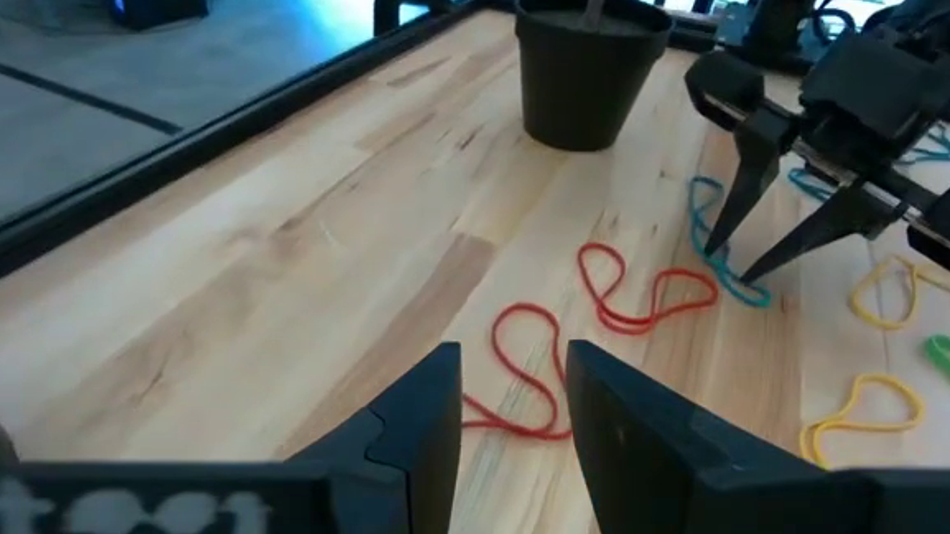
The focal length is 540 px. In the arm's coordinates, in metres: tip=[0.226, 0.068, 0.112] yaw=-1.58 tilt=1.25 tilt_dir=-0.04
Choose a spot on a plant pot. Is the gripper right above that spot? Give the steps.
Plant pot: at (586, 66)
Spot straight below the gripper: below the picture
Offset right in the picture ~ 0.074 m
Offset up in the picture ~ 0.321 m
Picture right, in the arm's axes = (cos(yaw), sin(yaw)) = (cos(-1.58), sin(-1.58)) = (-0.009, -1.000)
Picture up, in the arm's axes = (-sin(yaw), cos(yaw)) = (1.000, -0.009)
Move = offset right * picture right + offset up * picture up = 0.074 * (-0.009, -1.000) + 0.321 * (1.000, -0.009) = (0.320, -0.077) m
New position = tip + move = (0.226, 0.068) + (0.320, -0.077) = (0.546, -0.009) m
Length of the move = sqrt(0.320**2 + (-0.077)**2) = 0.329 m
Lined up (within 0.02 m)? 0.329 >= 0.02, so no
